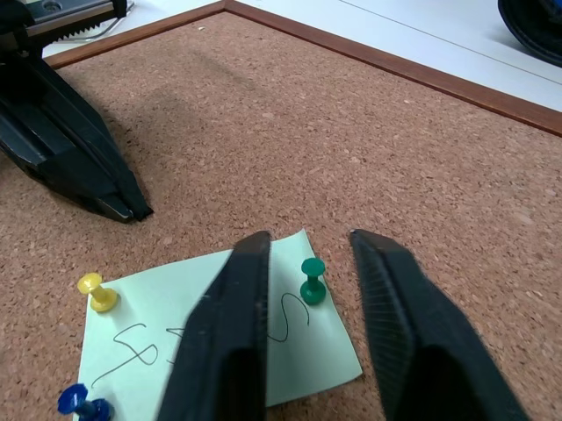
distance camera to the green note at [294, 360] (mm)	96
measured depth of the green pushpin at [311, 278] (mm)	101
line length the green pushpin at [311, 278] to the green note at [294, 360] (mm)	23
spatial distance pixel [142, 74] to pixel [195, 57] (mm)	37
pixel [184, 48] vs pixel [161, 337] depth delta (mm)	137
camera depth of pixel [79, 364] (mm)	98
pixel [142, 74] range from camera (mm)	214
